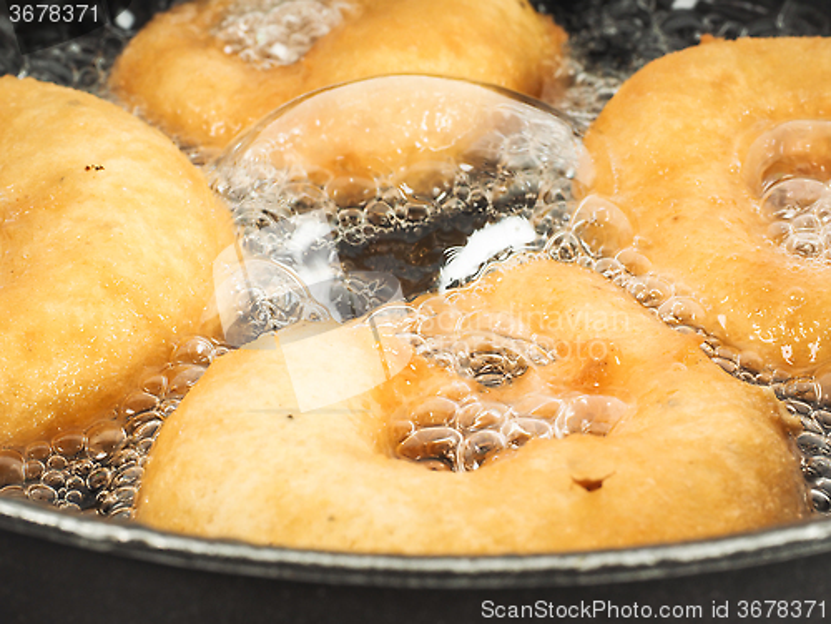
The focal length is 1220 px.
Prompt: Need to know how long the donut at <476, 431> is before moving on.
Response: 8.6 centimetres

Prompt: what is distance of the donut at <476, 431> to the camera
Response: 17.5 centimetres

